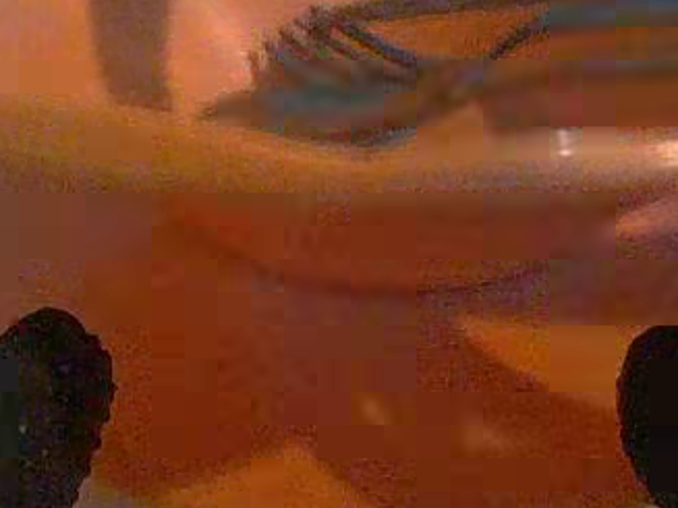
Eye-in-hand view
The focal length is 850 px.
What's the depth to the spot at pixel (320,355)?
It's about 13.2cm away.
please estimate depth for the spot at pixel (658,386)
I'd estimate 9.5cm.
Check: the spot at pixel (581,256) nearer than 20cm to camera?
yes
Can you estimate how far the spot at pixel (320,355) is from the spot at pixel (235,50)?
Somewhere around 8.7cm.
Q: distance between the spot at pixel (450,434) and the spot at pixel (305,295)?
Somewhere around 3.8cm.
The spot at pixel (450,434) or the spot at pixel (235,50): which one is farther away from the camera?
The spot at pixel (235,50), I'd say.
